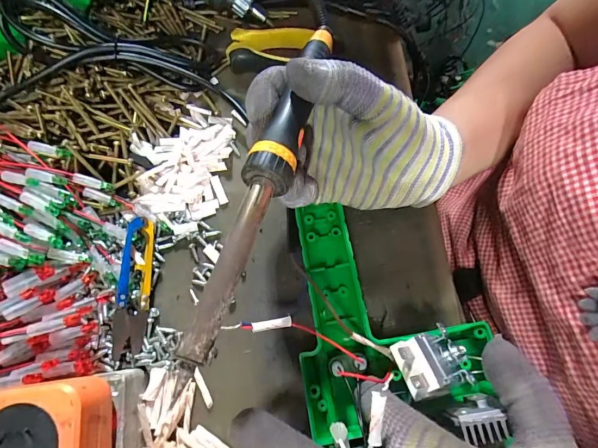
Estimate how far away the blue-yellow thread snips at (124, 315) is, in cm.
24.1
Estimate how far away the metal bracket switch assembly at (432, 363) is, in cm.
18.6
